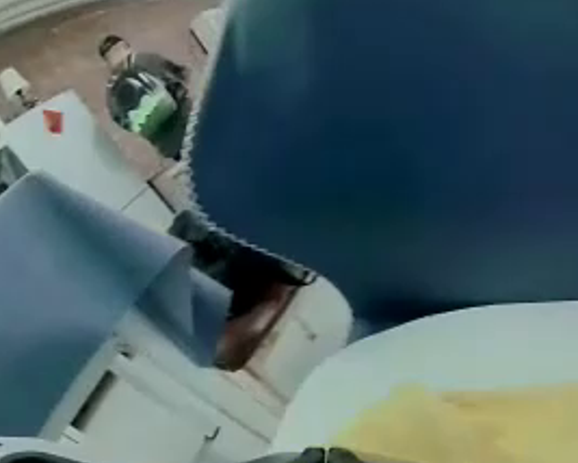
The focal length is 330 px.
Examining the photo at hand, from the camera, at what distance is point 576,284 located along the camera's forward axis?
0.665ft

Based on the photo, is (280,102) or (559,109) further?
(280,102)

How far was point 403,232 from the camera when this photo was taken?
26.5 centimetres

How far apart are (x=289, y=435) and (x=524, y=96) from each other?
1.107 ft

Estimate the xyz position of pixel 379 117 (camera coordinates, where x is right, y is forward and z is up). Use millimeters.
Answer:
(64, 232, 84)

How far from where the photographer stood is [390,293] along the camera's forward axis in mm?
316

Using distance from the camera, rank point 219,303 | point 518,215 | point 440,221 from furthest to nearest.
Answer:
1. point 219,303
2. point 440,221
3. point 518,215

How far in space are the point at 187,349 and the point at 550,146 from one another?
0.46 m

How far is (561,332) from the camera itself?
0.653ft

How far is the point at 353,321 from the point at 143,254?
0.845 feet

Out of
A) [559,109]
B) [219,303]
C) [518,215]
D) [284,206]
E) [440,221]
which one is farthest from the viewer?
[219,303]

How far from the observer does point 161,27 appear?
11.637ft

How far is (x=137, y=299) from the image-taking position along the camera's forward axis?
1.217ft

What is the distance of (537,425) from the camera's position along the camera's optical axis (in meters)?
0.16

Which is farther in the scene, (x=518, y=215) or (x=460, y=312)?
(x=460, y=312)

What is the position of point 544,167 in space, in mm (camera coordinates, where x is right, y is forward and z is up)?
(165, 180, 48)

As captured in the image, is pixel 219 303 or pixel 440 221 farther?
pixel 219 303

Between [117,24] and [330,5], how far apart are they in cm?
402.6

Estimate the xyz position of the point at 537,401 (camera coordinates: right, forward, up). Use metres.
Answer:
(0.175, 0.171, -0.114)

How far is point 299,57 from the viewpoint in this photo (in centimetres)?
24.9

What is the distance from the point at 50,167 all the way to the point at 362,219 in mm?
2244

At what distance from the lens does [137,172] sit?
7.651 feet

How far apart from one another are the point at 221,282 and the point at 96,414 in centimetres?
176.8
